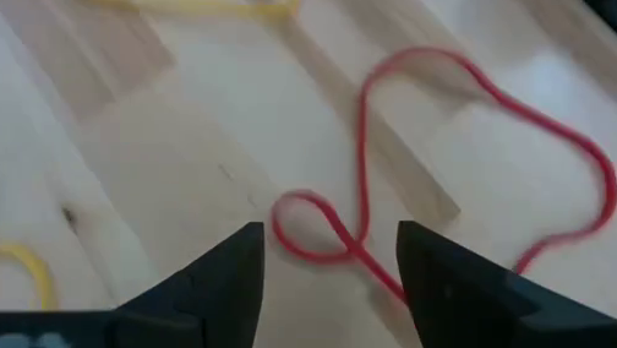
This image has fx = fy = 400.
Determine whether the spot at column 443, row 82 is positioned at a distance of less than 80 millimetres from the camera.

No.

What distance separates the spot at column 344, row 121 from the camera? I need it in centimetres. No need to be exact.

Close to 13 centimetres.

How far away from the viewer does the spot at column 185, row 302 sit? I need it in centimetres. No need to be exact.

Close to 6 centimetres.

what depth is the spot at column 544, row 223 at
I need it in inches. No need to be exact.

Close to 5 inches.

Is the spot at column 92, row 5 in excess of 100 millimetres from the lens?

Yes.

